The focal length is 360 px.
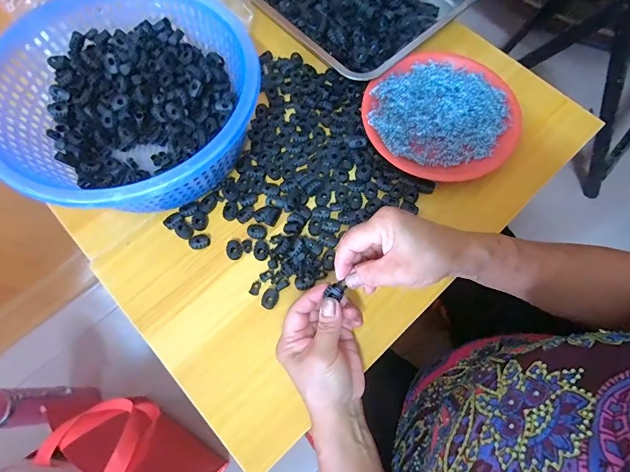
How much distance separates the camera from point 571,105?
47.4 centimetres

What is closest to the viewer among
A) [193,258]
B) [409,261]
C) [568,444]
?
[568,444]

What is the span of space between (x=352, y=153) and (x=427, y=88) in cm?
13.5

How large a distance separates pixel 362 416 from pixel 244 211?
25.8 cm

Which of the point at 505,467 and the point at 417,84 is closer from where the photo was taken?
the point at 505,467

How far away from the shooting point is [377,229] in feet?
0.963

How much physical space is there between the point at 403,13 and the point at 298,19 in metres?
0.145

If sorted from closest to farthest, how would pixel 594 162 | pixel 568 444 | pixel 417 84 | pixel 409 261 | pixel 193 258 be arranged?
1. pixel 568 444
2. pixel 409 261
3. pixel 193 258
4. pixel 417 84
5. pixel 594 162

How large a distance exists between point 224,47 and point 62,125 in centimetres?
21.3

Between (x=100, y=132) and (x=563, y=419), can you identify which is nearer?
(x=563, y=419)

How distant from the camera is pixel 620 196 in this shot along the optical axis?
2.959 ft

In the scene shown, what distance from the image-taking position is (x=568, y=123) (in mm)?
465

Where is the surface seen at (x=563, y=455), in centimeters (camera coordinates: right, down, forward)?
(13.7, 12.1, 18.6)

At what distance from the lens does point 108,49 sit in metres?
0.457

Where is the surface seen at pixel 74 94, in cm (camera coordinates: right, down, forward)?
(-27.8, -16.4, 45.3)

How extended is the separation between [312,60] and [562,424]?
0.496 metres

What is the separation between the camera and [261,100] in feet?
1.619

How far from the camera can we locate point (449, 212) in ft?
1.432

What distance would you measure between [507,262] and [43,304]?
3.076ft

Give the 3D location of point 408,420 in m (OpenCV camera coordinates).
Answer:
(0.103, 0.204, 0.385)

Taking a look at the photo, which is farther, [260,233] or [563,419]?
[260,233]

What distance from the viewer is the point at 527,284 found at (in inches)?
12.23

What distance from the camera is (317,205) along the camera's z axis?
435mm
